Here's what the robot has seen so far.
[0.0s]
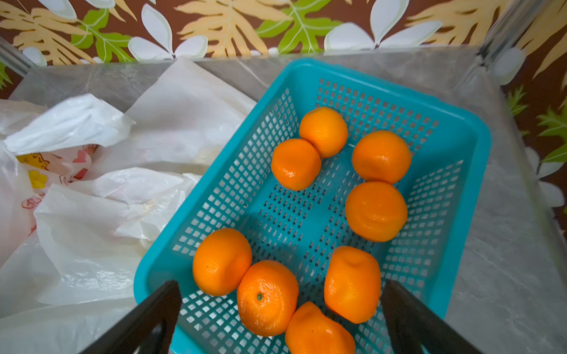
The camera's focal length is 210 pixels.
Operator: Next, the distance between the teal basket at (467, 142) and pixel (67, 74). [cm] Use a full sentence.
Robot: The distance separating the teal basket at (467, 142) and pixel (67, 74) is roughly 86.9 cm.
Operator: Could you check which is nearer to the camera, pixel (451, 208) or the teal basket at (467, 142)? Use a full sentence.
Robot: The nearer to the camera, of pixel (451, 208) and the teal basket at (467, 142), is pixel (451, 208).
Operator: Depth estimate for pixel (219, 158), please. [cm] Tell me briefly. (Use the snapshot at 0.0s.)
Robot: In camera coordinates, pixel (219, 158) has a depth of 24.1 cm.
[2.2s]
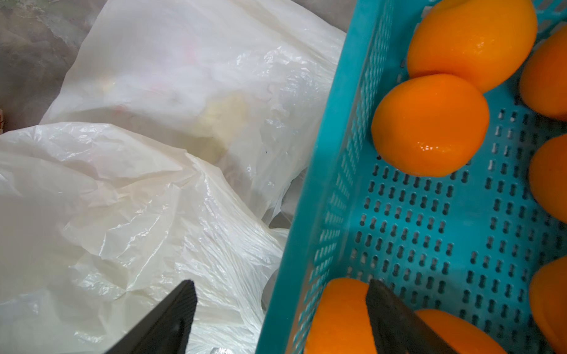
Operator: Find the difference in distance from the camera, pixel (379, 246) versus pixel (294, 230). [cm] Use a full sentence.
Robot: Subtracting the depth of pixel (294, 230) from that of pixel (379, 246) gives 8.1 cm.
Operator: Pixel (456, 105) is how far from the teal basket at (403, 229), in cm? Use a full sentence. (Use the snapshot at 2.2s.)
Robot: The real-world distance between the teal basket at (403, 229) and pixel (456, 105) is approximately 9.8 cm.
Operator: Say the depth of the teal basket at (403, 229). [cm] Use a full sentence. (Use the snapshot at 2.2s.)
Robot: The teal basket at (403, 229) lies at roughly 18.4 cm from the camera.
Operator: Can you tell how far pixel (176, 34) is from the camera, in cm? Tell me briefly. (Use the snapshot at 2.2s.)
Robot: The camera sees pixel (176, 34) at a depth of 23.1 cm.
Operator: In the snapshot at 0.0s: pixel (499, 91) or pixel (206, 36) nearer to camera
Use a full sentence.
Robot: Comparing pixel (499, 91) and pixel (206, 36), the smaller distance from the camera belongs to pixel (499, 91).
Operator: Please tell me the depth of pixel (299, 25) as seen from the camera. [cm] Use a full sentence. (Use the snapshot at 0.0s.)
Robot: Seen from the camera, pixel (299, 25) lies at a depth of 44.2 cm.
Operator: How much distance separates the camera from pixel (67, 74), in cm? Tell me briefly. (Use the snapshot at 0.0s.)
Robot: The distance between the lens and pixel (67, 74) is 54.3 cm.
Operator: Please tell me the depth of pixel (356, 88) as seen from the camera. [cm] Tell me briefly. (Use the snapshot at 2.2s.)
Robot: Pixel (356, 88) appears at a camera distance of 10.9 cm.
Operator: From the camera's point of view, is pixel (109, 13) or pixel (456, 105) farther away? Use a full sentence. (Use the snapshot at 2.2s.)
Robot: Ranking pixel (456, 105) and pixel (109, 13) by depth, the farther comes out as pixel (109, 13).
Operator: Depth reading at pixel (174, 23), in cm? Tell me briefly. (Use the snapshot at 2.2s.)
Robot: The camera depth at pixel (174, 23) is 23.3 cm.
